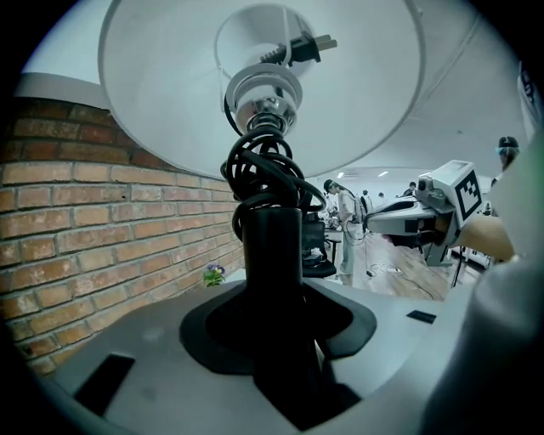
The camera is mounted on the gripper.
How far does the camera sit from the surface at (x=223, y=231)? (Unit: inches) 26.2
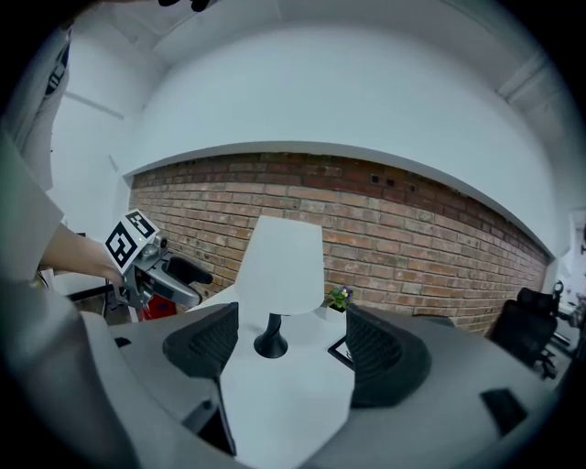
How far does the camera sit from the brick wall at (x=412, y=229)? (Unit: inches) 20.1
